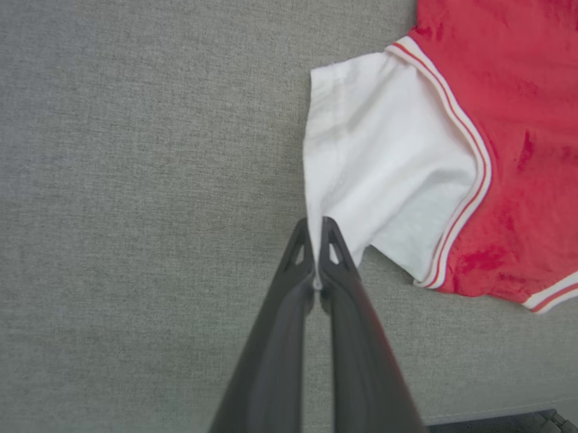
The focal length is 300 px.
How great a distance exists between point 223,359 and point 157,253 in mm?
65

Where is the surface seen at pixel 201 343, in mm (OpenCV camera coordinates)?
(-45, 66, 156)

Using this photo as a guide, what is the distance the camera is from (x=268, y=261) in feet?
0.52

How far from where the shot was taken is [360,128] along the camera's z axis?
0.15 m

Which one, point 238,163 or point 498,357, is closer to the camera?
point 238,163

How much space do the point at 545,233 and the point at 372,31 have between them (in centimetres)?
17.3

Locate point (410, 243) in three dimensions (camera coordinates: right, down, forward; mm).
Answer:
(70, 15, 165)

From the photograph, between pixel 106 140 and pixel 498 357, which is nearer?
pixel 106 140

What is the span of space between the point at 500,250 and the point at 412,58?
0.13 meters

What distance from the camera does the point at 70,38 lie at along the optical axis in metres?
0.15

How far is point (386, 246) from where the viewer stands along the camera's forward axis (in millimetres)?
164

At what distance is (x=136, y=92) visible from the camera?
15.3cm

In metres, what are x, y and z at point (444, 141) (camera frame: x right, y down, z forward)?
(0.088, -0.043, 0.160)

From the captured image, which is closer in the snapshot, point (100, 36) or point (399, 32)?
point (100, 36)

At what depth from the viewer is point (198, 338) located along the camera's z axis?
156mm

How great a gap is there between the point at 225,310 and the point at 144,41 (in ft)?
0.49

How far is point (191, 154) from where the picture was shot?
15.5cm

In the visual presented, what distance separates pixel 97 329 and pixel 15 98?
4.81 inches

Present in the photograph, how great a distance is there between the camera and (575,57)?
0.19 metres

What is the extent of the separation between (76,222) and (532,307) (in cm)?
26.7

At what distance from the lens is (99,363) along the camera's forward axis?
15.1 centimetres
